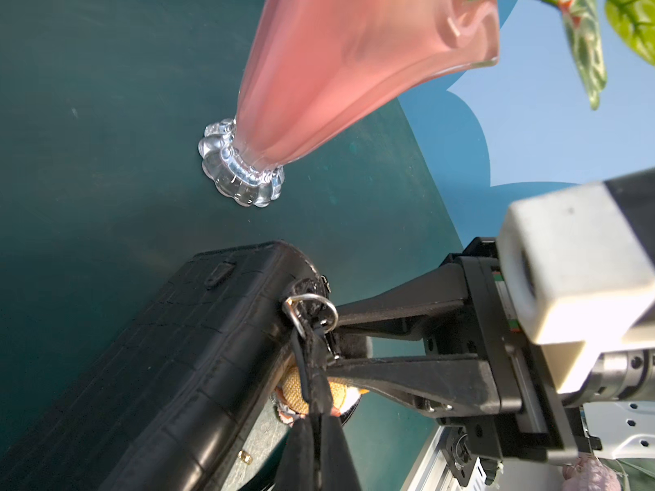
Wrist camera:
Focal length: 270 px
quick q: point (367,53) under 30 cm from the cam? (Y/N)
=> Y
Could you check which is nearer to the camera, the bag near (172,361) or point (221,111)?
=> The bag near (172,361), by the look of it.
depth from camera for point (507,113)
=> It's 49 cm away.
